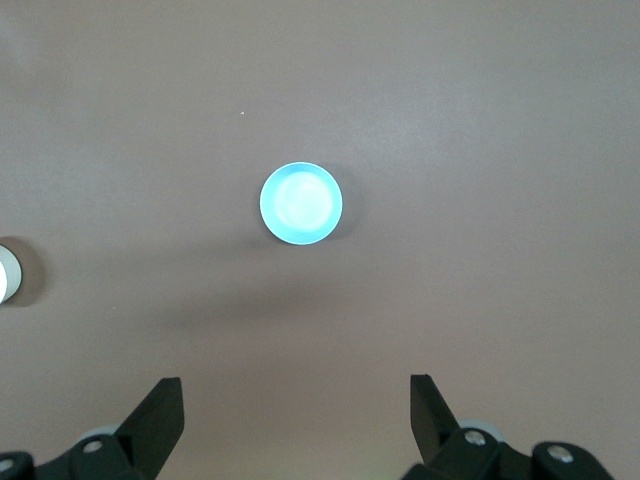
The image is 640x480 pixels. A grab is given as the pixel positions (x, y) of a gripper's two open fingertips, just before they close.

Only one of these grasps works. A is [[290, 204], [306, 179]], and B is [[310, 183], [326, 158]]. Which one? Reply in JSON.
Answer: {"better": "B", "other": "misses"}

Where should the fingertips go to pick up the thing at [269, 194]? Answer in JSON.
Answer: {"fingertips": [[315, 220], [329, 239]]}

